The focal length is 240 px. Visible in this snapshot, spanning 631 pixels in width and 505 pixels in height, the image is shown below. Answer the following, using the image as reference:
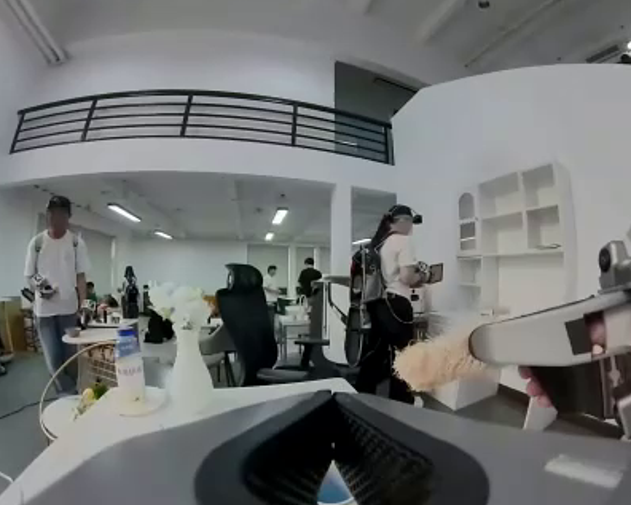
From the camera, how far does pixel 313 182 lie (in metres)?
3.160

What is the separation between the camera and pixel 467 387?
154.6 centimetres

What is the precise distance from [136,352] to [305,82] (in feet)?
13.942

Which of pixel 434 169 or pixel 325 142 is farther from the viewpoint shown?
pixel 325 142

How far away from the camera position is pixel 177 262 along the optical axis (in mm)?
5318

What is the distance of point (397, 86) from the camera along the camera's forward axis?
4654 mm

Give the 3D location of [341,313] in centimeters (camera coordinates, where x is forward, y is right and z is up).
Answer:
(214.9, 24.1, -55.8)

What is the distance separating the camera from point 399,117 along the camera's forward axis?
346.7 cm

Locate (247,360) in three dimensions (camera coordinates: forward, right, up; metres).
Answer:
(1.168, -0.363, -0.567)

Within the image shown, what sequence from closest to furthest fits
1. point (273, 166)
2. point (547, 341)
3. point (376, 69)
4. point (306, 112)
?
point (547, 341) < point (273, 166) < point (306, 112) < point (376, 69)

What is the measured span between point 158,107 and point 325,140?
240.8cm

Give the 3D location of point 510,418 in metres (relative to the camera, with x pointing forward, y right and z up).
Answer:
(1.240, 1.481, -1.234)

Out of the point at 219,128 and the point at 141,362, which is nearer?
the point at 141,362

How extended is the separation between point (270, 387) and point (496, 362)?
63.7cm

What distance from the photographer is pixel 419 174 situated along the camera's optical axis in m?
2.909

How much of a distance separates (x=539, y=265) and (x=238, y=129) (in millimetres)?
3672

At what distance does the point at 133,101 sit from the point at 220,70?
132.9 cm

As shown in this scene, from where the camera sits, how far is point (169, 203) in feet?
13.894

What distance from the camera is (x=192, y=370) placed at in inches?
18.72

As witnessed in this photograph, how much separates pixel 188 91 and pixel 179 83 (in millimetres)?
258

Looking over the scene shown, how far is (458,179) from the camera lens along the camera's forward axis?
2.259 meters

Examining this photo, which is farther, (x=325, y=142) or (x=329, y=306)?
(x=325, y=142)

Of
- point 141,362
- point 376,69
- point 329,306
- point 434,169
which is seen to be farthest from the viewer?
point 376,69
